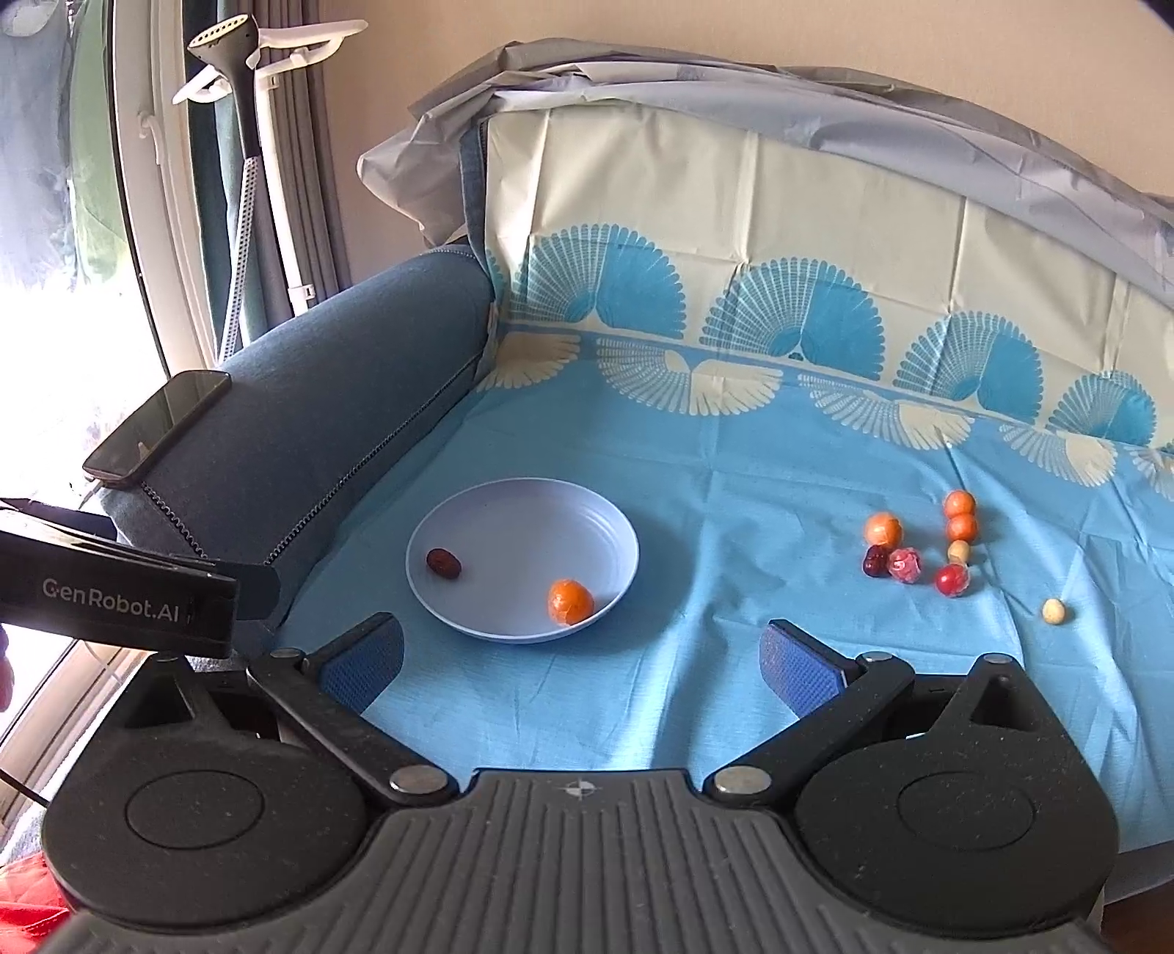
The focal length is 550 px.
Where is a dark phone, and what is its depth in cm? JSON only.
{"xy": [173, 409], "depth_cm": 37.9}
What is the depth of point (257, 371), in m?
0.451
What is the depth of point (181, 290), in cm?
89.8
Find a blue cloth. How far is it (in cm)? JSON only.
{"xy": [748, 511], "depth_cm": 52.6}
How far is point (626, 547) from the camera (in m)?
0.463
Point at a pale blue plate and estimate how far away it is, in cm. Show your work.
Location: (519, 534)
Opposite edges: (406, 560), (637, 560)
Apparent size = 637 - 406 = 231 px
Real size ≈ 19.4 cm
Depth = focal length · real size / apparent size = 550 · 19.4 / 231 = 46.2 cm
